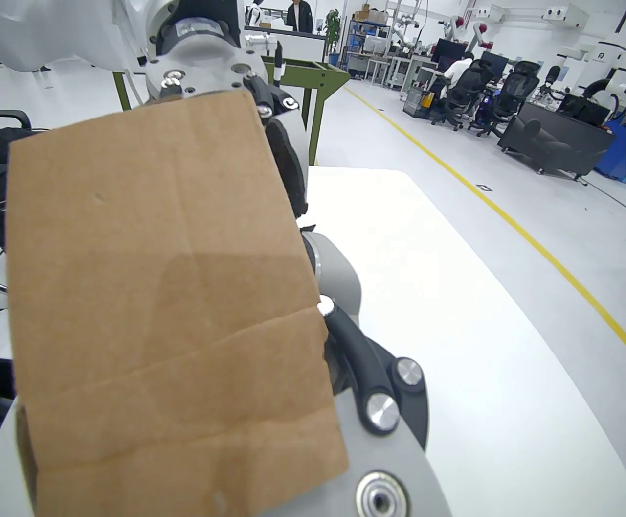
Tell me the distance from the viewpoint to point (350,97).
roughly 15.3 feet
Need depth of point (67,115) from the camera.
roughly 7.1 feet
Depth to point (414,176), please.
roughly 7.4 feet
